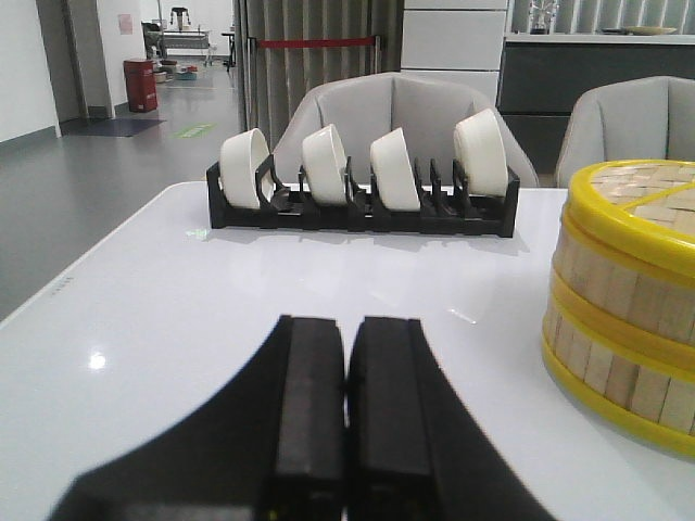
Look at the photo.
Euclidean point [622, 485]–point [184, 427] (cm): 33.5
point [558, 396]/point [622, 485] farther from lens: point [558, 396]
point [184, 427] distance to camera (cm): 7.6
